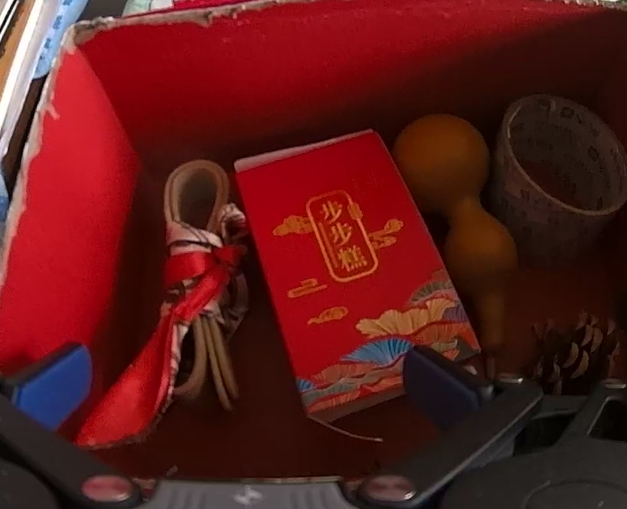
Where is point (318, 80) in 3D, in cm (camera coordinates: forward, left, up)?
(23.1, -0.4, 8.7)

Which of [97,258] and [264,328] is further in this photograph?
[264,328]

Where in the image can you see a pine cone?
[572, 350]

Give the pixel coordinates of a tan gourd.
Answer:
(457, 182)

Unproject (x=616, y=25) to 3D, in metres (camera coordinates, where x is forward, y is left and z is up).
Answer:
(0.200, -0.167, 0.117)

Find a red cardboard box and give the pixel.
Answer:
[67, 201]

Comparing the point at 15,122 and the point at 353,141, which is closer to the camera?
the point at 353,141

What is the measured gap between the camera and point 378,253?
0.728ft

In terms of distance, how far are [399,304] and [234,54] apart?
13.8 cm

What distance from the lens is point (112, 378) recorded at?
0.698 feet

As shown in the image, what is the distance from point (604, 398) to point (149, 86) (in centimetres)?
23.1

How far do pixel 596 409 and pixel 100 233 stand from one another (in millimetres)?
212

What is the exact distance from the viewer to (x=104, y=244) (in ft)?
0.719

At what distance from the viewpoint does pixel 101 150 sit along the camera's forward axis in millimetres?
221

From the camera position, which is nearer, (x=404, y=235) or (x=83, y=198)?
(x=83, y=198)

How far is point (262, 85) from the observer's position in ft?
0.757

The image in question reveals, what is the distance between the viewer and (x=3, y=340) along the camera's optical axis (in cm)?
12.9

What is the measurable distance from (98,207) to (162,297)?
0.212 feet

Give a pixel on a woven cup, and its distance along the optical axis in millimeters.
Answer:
[558, 174], 280 millimeters

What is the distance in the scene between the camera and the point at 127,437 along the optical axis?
0.147 meters

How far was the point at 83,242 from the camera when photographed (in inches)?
7.73
